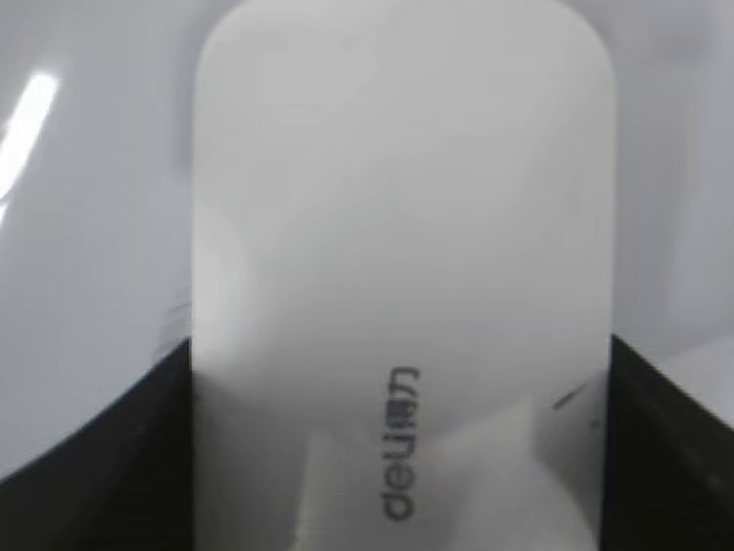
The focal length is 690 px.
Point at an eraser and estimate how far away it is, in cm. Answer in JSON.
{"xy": [401, 242], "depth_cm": 10.0}
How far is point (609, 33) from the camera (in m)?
0.127
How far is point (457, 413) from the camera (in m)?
0.100
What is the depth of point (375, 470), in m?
0.100
